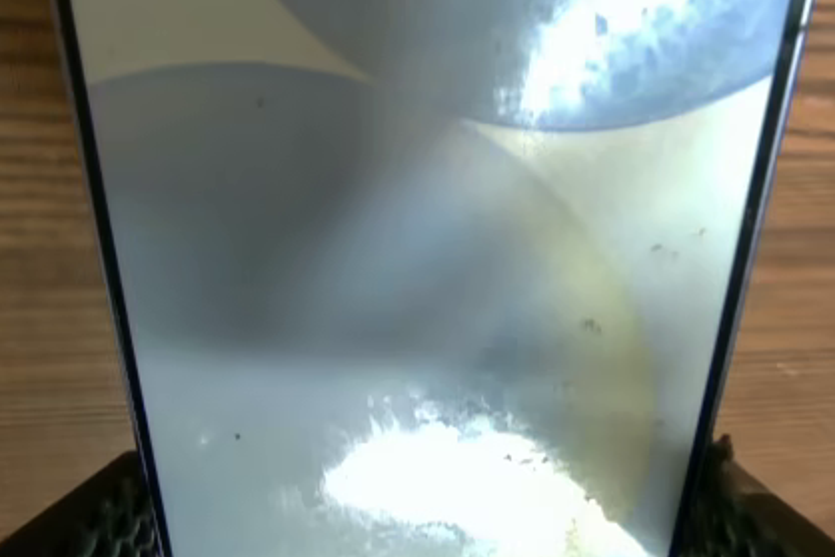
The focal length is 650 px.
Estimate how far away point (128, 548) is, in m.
0.09
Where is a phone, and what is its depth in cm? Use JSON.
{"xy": [430, 102], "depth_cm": 7.1}
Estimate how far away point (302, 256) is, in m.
0.08
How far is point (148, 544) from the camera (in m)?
0.09
